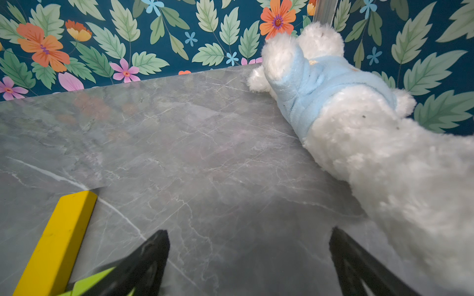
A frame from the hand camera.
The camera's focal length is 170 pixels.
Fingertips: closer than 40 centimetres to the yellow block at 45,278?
Yes
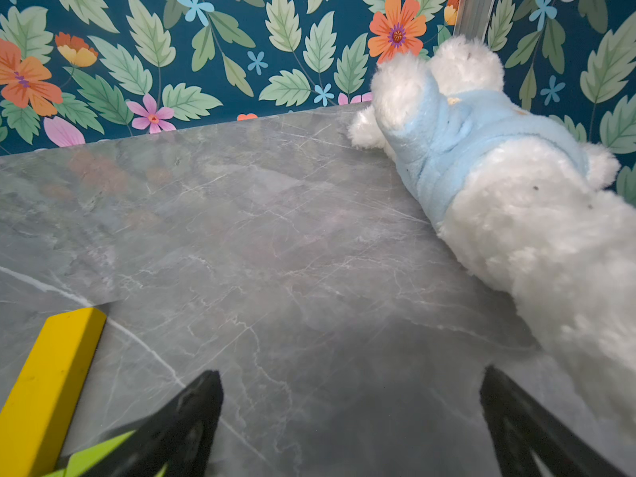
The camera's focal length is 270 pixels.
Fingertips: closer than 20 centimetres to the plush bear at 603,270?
Yes
